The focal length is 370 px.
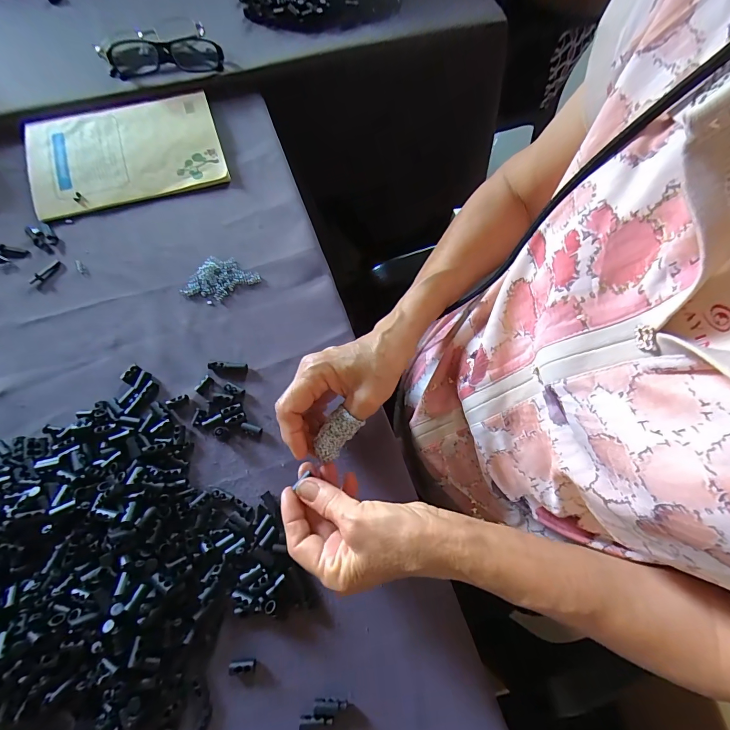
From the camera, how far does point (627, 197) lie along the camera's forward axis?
174mm

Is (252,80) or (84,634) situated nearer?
(84,634)

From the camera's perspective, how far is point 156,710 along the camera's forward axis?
26.1 centimetres

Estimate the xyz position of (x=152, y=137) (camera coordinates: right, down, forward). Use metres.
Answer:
(-0.255, -0.273, 0.442)

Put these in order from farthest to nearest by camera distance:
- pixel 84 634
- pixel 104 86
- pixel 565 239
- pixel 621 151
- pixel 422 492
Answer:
pixel 104 86, pixel 422 492, pixel 84 634, pixel 565 239, pixel 621 151

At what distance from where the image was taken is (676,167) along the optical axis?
0.517 ft

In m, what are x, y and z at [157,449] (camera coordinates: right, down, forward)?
(-0.178, 0.073, 0.316)

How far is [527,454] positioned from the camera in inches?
10.50

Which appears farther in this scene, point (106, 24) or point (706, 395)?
point (106, 24)

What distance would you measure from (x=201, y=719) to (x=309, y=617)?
9.5 cm

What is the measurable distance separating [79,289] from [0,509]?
0.692 feet

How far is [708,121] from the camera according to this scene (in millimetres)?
121

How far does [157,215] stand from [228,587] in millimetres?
384

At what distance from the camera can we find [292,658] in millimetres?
280

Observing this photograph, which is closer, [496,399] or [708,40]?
[708,40]

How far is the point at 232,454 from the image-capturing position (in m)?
0.329

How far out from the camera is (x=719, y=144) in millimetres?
126

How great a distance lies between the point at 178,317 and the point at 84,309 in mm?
96

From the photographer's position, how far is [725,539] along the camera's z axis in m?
0.151

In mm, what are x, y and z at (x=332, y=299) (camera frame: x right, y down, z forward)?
(-34, -68, 385)

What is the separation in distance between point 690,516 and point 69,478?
0.412m

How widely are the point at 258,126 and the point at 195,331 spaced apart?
0.284 metres

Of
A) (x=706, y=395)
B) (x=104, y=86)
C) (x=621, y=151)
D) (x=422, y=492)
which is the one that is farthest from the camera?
(x=104, y=86)
